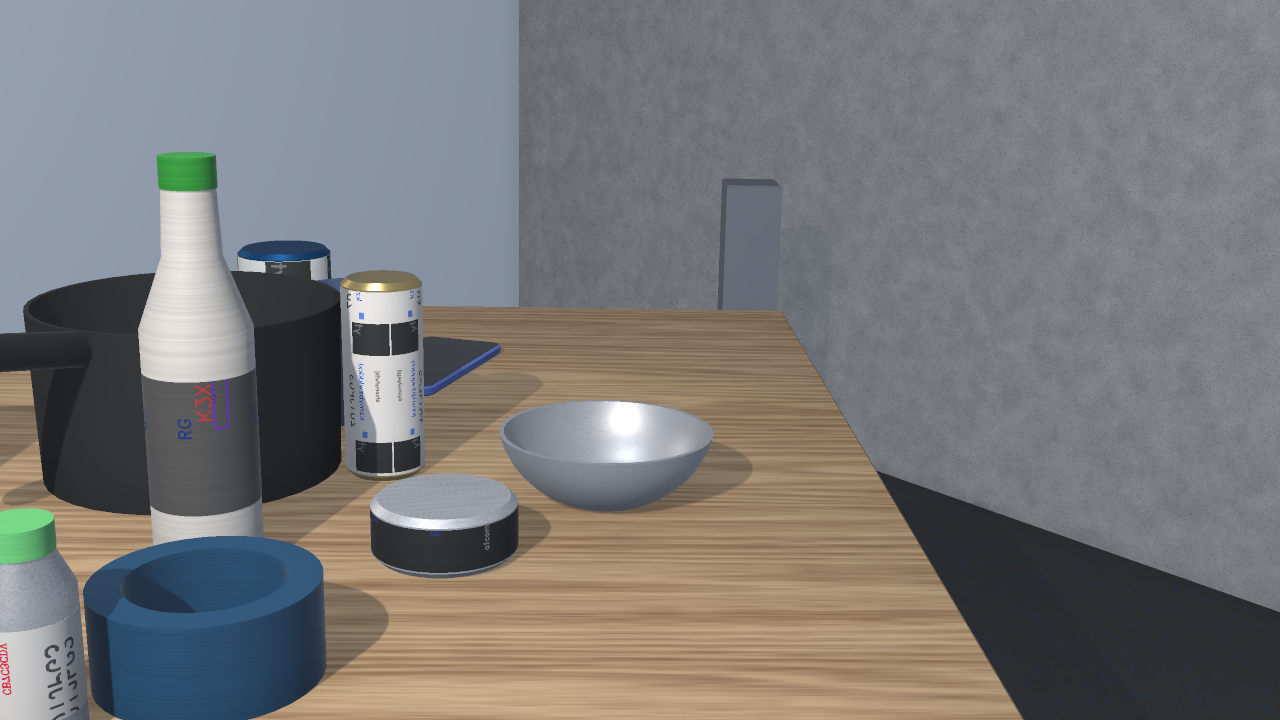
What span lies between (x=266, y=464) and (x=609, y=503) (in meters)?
0.219

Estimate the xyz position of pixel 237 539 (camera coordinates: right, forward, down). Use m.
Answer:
(-0.203, 0.716, 0.090)

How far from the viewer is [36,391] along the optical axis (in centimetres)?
89.7

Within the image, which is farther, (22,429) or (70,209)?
(70,209)

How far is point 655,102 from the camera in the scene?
430.5cm

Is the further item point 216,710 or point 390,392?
point 390,392

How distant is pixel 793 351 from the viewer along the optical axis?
1.311 m

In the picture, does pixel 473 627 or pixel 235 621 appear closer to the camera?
pixel 235 621

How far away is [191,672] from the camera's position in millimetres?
622

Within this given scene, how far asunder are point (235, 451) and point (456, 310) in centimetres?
68.4

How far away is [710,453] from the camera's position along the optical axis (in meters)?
1.017

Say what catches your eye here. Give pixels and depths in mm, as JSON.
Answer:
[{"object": "can", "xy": [444, 525], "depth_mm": 783}]

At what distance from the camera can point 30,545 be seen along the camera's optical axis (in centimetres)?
58.7

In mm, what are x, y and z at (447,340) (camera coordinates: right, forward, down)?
(-175, 1289, -18)

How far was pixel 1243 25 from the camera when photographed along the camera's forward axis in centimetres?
287.0

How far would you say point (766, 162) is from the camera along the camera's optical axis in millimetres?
3976

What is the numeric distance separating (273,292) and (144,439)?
19.8 centimetres

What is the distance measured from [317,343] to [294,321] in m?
0.029
